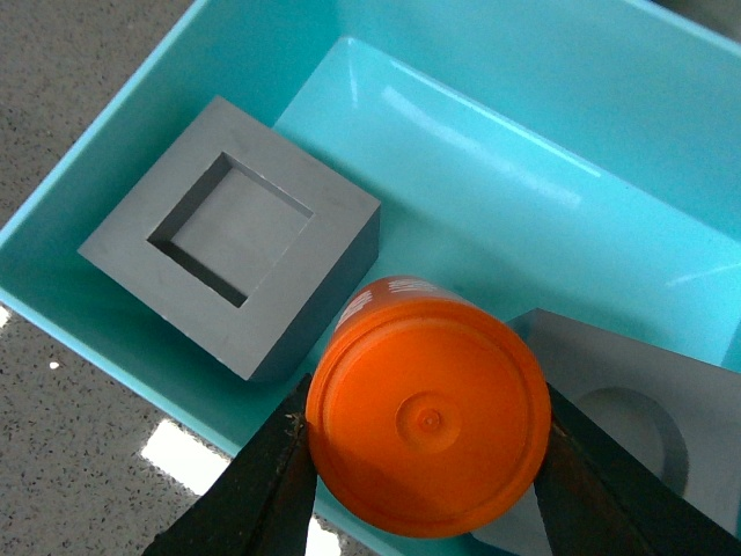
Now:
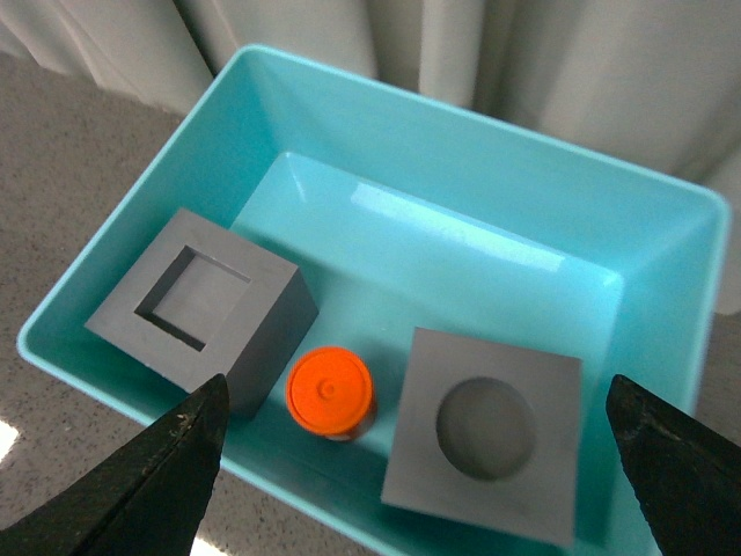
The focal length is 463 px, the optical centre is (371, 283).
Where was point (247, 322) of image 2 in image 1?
[305, 273]
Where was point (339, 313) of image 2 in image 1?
[403, 260]
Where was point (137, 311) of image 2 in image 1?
[151, 238]
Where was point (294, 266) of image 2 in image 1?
[375, 202]
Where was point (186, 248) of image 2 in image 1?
[223, 156]
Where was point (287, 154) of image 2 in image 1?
[349, 40]
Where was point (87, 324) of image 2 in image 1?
[81, 250]
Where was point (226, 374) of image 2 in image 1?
[274, 343]
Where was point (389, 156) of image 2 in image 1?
[495, 60]
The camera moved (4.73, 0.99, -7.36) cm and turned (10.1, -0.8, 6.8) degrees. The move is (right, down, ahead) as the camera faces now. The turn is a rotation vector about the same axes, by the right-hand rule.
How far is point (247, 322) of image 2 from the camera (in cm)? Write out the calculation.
Match in image 1: (305, 273)
Lens distortion: small
Without the rotation = (305, 273) rotated by (-10.1, 0.8, -6.8) degrees = (315, 363)
Shift in x = 315 - 247 = 68 px
Pixels from centre = 315 - 371 = -56 px
Depth = (focal length * move right - pixels from centre * move ahead) / shift = (463 * 4.73 - (-56) * (-7.36)) / 68 = (2189.99 - 412.16) / 68 = 1777.83 / 68 = 26.1 cm
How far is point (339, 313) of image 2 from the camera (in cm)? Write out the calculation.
Match in image 1: (403, 260)
Lens distortion: small
Without the rotation = (403, 260) rotated by (-10.1, 0.8, -6.8) degrees = (412, 338)
Shift in x = 412 - 339 = 73 px
Pixels from centre = 412 - 371 = 41 px
Depth = (focal length * move right - pixels from centre * move ahead) / shift = (463 * 4.73 - 41 * (-7.36)) / 73 = (2189.99 - (-301.76)) / 73 = 2491.75 / 73 = 34.1 cm
